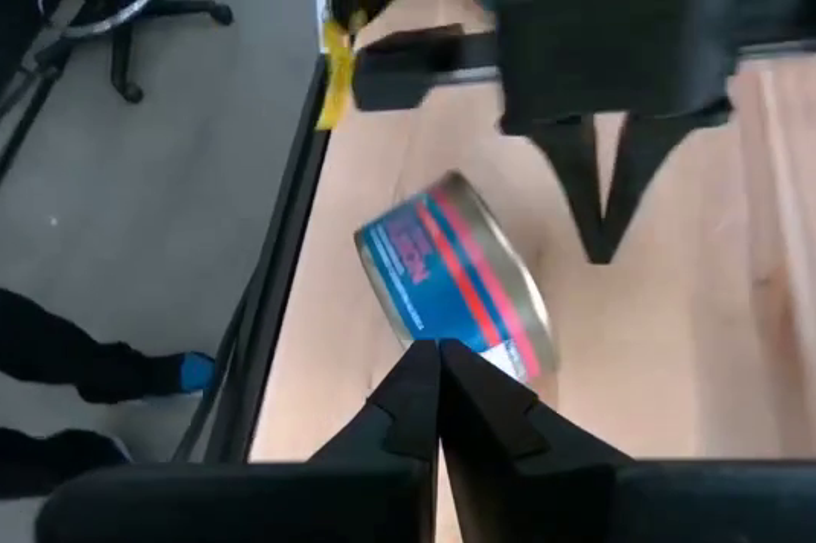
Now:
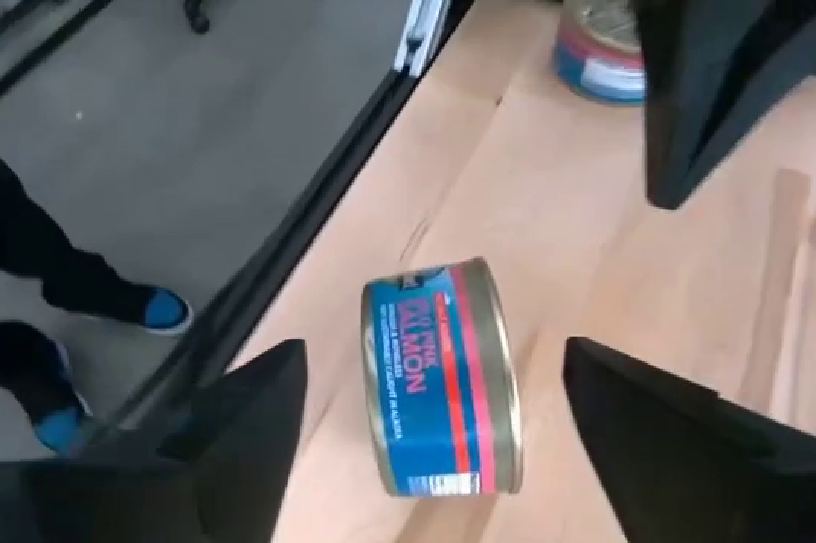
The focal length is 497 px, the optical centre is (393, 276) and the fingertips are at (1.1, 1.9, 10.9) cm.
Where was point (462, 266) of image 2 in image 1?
[438, 181]
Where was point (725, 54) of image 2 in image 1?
out of view
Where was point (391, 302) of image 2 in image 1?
[378, 225]
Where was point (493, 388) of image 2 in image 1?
[497, 264]
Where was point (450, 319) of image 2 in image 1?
[432, 211]
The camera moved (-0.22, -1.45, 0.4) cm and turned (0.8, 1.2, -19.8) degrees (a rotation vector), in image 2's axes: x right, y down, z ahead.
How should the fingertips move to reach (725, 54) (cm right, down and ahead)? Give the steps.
Same point in image 1: out of view, so can't triangulate
Depth by eye ≈ 14.8 cm
Right of the camera = (x - centre x) * depth / focal length = (725 - 393) * 14.8 / 497 = 9.9 cm
Down from the camera = (y - centre y) * depth / focal length = (54 - 276) * 14.8 / 497 = -6.6 cm
From the fingertips = (right, down, depth) - fingertips = (9.9, -6.6, 14.8) - (1.1, 1.9, 10.9) = (8.8, -8.5, 3.9) cm
Between the fingers? no
